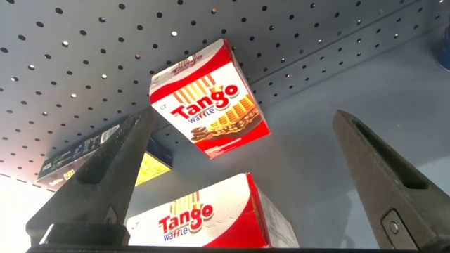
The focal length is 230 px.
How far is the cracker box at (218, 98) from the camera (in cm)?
26.8
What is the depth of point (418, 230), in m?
0.066
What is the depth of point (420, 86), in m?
0.271
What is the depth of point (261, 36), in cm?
27.2
